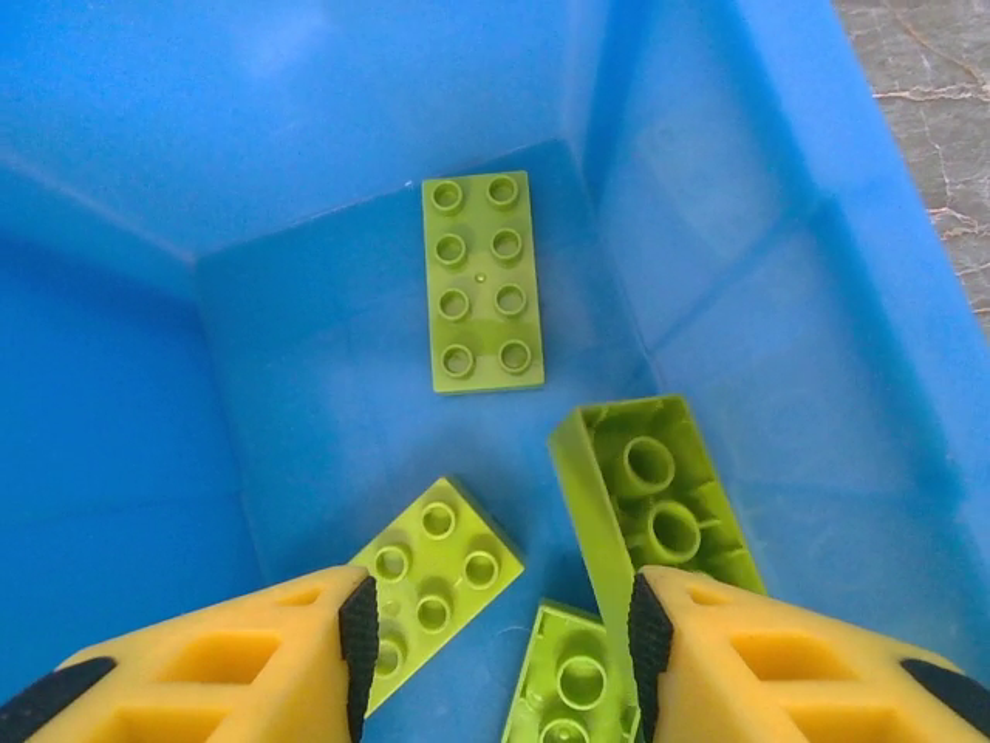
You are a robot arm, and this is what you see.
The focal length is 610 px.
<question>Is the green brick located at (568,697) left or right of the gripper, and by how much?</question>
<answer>right: 0.6 inches</answer>
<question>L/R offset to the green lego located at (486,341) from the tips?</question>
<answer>left: 0.2 inches</answer>
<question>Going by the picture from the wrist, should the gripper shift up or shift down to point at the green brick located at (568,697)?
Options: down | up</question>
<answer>down</answer>
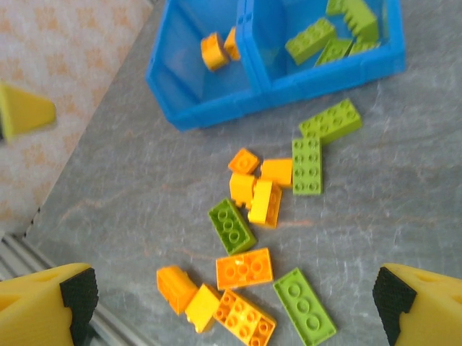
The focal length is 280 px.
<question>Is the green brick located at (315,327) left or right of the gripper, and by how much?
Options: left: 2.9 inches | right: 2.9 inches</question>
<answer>right: 2.9 inches</answer>
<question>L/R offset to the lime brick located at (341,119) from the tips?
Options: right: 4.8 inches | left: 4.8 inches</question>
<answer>right: 4.8 inches</answer>
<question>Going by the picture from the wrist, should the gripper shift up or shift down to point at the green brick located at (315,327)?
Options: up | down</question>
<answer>down</answer>
